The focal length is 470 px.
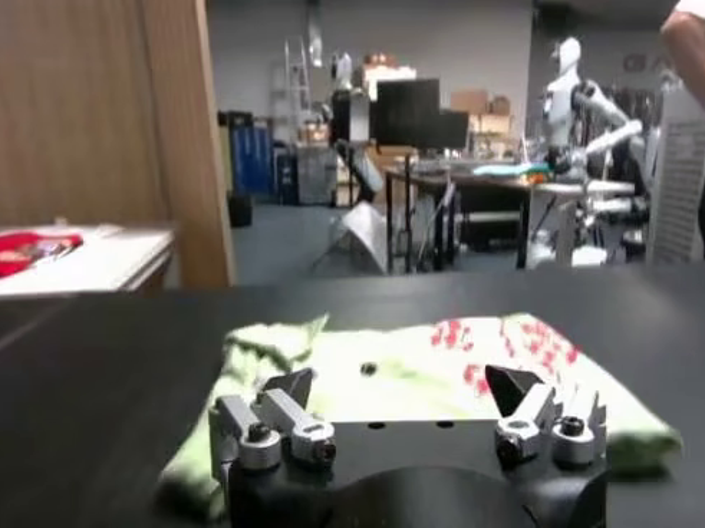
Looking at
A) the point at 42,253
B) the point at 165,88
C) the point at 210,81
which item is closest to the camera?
the point at 42,253

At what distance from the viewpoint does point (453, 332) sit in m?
0.41

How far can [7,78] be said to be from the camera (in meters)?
1.26

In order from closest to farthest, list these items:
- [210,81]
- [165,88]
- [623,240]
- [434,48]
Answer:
[210,81], [165,88], [623,240], [434,48]

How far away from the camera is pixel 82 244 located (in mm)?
964

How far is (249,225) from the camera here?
206.64 inches

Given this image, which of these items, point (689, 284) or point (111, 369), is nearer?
point (111, 369)

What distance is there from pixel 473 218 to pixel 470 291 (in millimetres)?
3687

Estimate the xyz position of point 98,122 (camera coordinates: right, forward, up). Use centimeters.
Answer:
(-70.8, 136.2, 39.5)

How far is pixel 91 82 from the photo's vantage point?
1.33 metres

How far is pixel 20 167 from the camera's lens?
132.1 cm

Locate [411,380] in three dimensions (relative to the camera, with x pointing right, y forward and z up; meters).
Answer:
(0.044, 0.350, -0.087)

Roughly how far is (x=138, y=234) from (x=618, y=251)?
316.5 cm

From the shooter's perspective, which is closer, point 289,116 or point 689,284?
point 689,284

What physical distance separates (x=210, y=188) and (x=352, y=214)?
237.4 cm

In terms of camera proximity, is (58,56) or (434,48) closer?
(58,56)

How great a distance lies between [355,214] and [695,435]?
10.521ft

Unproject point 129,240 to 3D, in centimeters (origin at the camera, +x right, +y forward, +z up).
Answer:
(-47.2, 103.4, 5.0)

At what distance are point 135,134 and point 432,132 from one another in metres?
1.35

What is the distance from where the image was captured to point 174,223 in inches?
48.48

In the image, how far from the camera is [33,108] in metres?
1.30

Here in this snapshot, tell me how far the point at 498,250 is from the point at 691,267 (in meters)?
3.42

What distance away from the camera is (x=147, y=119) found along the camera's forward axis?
55.38 inches
